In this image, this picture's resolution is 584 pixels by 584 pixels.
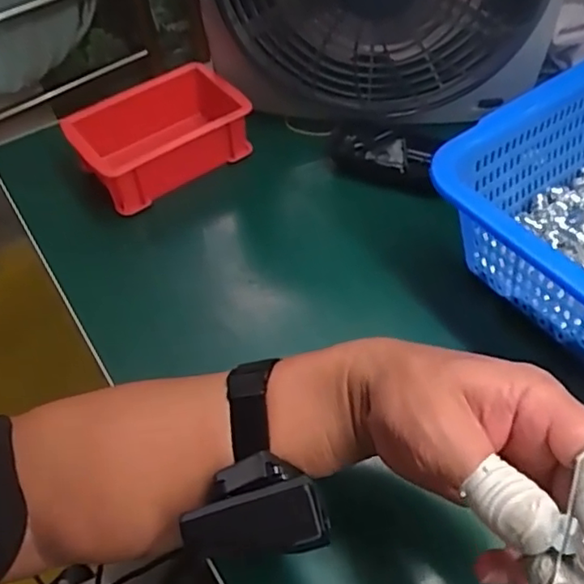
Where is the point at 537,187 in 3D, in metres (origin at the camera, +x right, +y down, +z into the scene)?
(0.195, -0.083, 0.490)

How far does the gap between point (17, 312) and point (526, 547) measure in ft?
4.889

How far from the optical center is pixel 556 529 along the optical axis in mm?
228

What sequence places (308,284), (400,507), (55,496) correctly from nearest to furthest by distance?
(55,496) < (400,507) < (308,284)

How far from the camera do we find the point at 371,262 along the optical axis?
577mm

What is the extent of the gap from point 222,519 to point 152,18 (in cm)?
158.9

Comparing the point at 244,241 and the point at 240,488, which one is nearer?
the point at 240,488

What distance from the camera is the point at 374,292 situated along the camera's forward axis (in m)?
0.589

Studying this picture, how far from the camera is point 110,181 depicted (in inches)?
20.28

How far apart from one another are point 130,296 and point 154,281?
0.112 ft

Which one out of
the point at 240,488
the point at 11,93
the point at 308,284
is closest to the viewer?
the point at 240,488

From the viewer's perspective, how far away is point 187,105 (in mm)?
610

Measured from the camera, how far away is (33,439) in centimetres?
35.2

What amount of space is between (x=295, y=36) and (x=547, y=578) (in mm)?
472

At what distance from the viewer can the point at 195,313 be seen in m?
0.616

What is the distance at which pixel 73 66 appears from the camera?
5.246ft

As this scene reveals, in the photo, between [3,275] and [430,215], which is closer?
[430,215]

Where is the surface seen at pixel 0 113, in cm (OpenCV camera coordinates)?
(-71.7, -43.8, 150.4)

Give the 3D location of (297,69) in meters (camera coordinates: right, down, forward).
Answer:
(0.005, -0.212, 0.584)

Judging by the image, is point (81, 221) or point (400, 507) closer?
point (400, 507)

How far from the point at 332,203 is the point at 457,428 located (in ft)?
1.084

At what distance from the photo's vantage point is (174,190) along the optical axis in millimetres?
559

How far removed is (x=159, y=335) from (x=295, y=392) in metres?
0.344
